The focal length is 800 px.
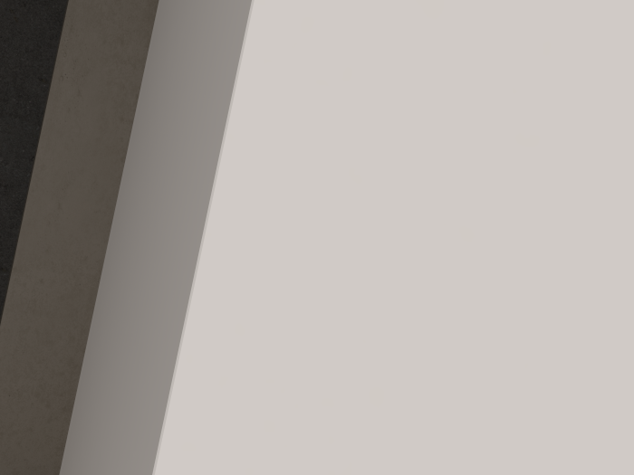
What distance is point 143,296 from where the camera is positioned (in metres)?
0.79

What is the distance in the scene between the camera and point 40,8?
4043mm

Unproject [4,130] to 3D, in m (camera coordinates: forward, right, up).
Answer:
(4.03, -1.60, 0.55)

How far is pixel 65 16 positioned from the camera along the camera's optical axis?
3.34 m

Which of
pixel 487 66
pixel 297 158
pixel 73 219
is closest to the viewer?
pixel 297 158

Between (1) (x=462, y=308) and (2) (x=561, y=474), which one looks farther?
(2) (x=561, y=474)

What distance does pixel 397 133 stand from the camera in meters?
0.64

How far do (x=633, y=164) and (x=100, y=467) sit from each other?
60cm

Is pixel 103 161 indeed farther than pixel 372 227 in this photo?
Yes

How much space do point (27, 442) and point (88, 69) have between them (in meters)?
1.63

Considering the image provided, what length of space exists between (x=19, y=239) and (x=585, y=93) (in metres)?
3.05

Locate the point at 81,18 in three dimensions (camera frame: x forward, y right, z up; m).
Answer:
(3.36, -1.01, 0.93)

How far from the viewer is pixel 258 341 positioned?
2.03 ft

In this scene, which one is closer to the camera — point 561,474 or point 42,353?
point 561,474

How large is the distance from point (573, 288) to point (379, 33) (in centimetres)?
28

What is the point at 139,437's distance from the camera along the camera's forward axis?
26.4 inches

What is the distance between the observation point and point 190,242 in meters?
0.63

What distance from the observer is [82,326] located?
3477mm

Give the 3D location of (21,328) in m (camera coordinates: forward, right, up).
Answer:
(3.39, -1.26, -0.39)

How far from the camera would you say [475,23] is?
2.17 ft

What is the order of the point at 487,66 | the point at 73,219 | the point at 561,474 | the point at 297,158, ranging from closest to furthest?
the point at 297,158 → the point at 487,66 → the point at 561,474 → the point at 73,219

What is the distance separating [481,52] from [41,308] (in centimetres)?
308

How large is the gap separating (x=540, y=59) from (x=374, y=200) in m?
0.19
